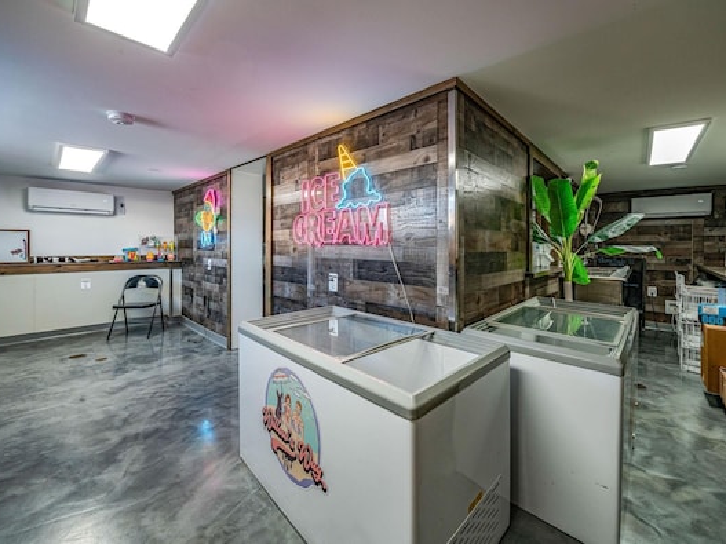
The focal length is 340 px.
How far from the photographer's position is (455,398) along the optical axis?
3.80 ft

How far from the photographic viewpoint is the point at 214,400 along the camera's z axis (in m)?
2.90

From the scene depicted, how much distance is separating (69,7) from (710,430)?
4.27m

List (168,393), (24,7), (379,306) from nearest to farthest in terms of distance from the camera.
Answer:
1. (24,7)
2. (379,306)
3. (168,393)

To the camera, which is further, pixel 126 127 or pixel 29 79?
pixel 126 127

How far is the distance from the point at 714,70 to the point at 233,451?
345 centimetres

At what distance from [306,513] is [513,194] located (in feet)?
8.05

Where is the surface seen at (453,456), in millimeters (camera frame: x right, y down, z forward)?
(321, 642, 1163)

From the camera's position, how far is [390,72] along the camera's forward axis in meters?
1.82

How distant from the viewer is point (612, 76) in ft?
5.74

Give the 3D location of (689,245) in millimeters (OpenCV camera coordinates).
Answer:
(4741, -379, 4668)

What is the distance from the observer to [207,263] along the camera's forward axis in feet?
15.7

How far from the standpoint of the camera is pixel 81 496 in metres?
1.81

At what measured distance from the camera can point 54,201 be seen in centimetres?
486

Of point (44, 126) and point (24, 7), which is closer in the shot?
point (24, 7)

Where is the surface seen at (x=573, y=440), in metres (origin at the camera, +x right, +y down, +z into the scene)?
(0.95, 0.75, 1.47)

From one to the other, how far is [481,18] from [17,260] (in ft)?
20.3

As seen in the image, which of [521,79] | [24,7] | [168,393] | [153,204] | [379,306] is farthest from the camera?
[153,204]

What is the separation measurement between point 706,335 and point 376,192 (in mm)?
3090

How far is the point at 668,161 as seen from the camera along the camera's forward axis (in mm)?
3224

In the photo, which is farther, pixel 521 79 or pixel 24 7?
pixel 521 79

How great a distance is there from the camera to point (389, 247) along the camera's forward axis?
7.44 ft

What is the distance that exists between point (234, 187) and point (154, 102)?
1.90m
